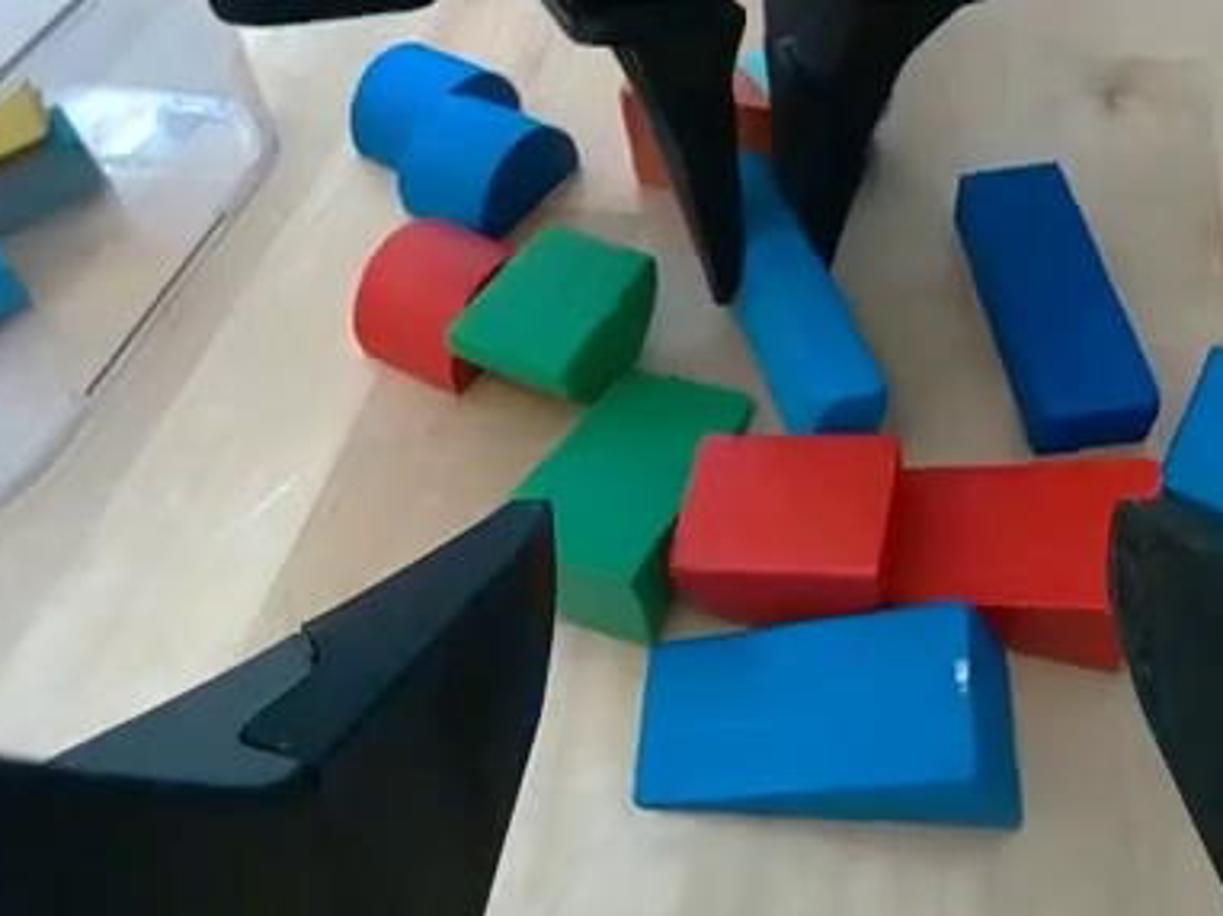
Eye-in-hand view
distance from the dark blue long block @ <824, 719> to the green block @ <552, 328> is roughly 9.7cm
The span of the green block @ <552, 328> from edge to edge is 3.5cm.
